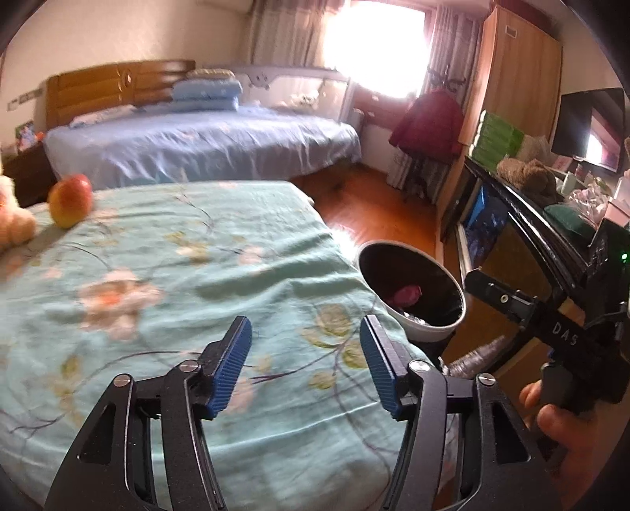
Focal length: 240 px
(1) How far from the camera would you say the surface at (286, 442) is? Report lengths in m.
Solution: 0.135 m
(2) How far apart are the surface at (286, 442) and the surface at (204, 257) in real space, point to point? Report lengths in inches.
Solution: 8.6 in
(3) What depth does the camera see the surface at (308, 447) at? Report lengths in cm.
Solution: 13.4 cm
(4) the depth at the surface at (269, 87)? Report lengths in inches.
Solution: 72.3 in
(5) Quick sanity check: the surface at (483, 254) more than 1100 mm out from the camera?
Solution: no
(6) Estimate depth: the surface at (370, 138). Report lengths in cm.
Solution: 238.1 cm
